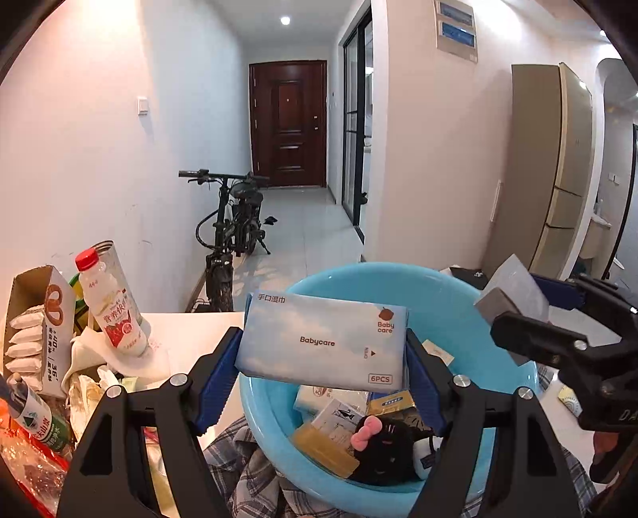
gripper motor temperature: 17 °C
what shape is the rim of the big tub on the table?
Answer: round
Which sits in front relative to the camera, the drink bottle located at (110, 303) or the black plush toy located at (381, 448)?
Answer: the black plush toy
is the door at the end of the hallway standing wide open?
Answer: No, the door at the end of the hallway is closed.
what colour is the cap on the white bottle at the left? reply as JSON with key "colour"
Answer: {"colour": "red"}
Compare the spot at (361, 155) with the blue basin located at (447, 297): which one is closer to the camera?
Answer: the blue basin located at (447, 297)
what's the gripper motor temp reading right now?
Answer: The gripper motor temperature reads 17 °C.
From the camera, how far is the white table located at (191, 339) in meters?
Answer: 0.36 m
